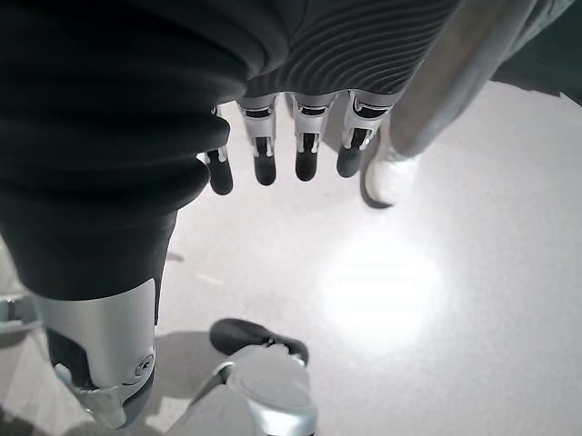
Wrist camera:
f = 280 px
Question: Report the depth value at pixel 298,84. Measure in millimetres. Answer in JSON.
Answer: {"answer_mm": 86}

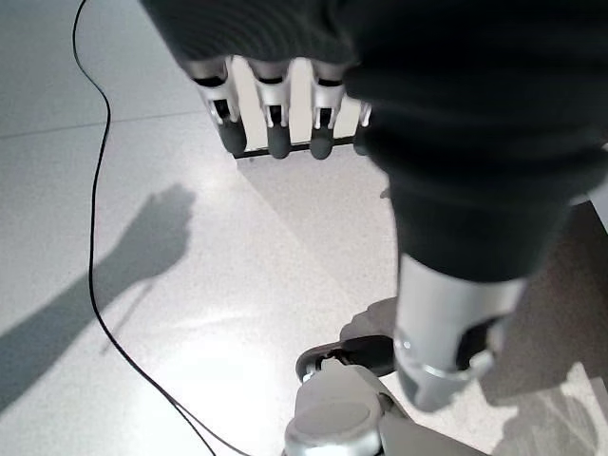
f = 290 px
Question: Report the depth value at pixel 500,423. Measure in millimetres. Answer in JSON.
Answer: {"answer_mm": 511}

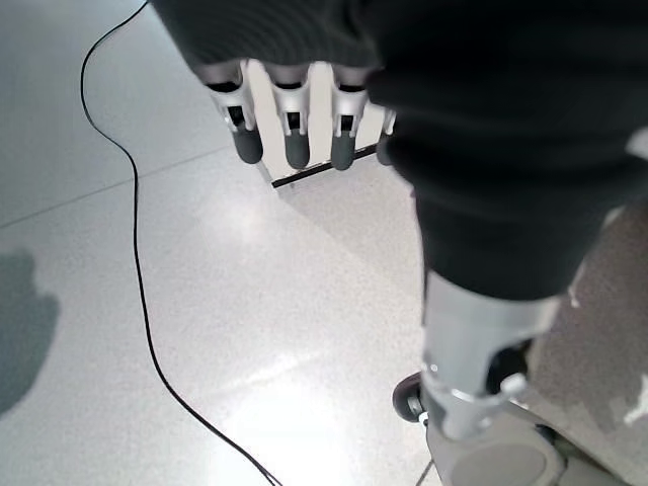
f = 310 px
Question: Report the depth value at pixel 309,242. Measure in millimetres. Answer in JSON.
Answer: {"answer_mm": 632}

